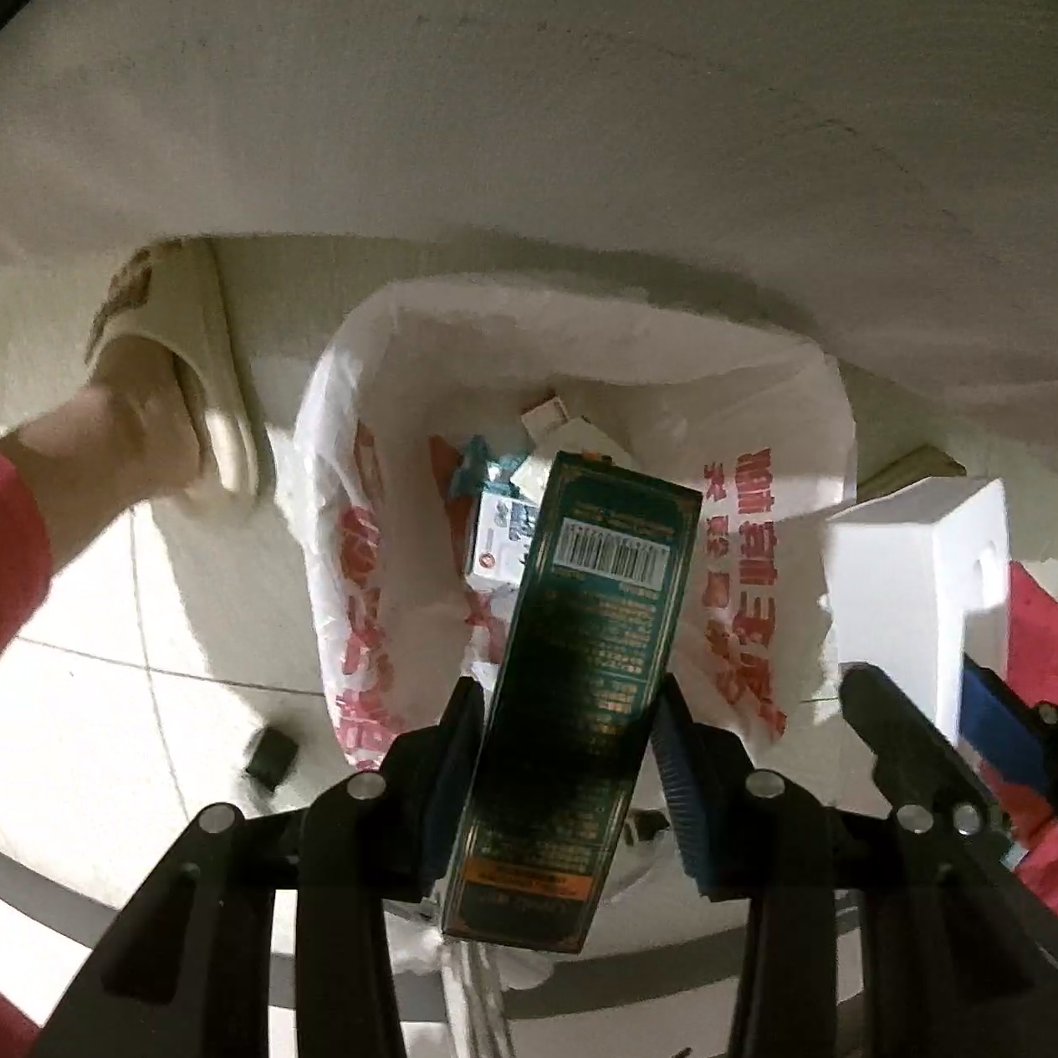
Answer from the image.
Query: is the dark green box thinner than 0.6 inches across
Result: no
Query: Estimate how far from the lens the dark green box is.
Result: ~4.2 inches
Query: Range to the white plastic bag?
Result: ~9.9 inches
